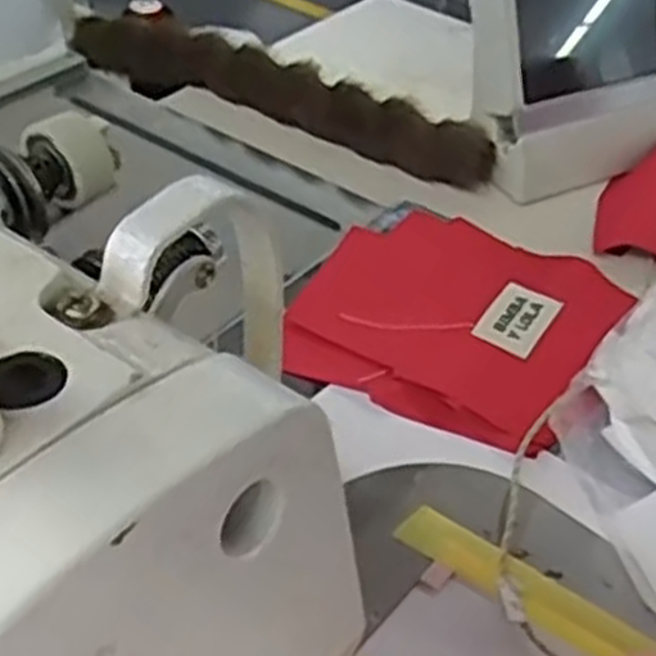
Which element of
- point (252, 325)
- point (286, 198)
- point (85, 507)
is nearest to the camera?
point (85, 507)

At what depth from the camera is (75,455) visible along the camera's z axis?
140 millimetres

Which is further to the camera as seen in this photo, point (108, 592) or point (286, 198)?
point (286, 198)

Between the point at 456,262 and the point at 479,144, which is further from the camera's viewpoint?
the point at 479,144

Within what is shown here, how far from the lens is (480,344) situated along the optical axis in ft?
1.754

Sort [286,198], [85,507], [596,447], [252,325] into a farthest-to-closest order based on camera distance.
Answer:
[286,198], [596,447], [252,325], [85,507]

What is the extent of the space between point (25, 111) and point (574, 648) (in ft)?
1.871

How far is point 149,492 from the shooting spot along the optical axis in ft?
0.449

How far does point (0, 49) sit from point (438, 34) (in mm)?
412

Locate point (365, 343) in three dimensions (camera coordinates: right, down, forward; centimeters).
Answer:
(2.1, 0.9, 54.3)

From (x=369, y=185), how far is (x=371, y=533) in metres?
0.320

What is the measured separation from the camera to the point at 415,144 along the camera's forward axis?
700mm

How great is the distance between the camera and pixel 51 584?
0.416 feet

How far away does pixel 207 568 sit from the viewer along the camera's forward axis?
0.152m

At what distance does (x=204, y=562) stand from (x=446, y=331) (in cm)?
40.1

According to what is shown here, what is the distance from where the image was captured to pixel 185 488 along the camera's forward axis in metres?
0.141

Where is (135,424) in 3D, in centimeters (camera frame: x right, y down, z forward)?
(-2.8, 1.4, 14.6)

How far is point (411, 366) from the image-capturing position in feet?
1.714

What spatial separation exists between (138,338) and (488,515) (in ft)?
1.050

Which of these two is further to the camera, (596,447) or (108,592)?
(596,447)

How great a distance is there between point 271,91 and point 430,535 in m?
0.430

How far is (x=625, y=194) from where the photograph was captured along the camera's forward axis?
70.4 cm

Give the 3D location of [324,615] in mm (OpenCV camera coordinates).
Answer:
(-1, 58, 191)
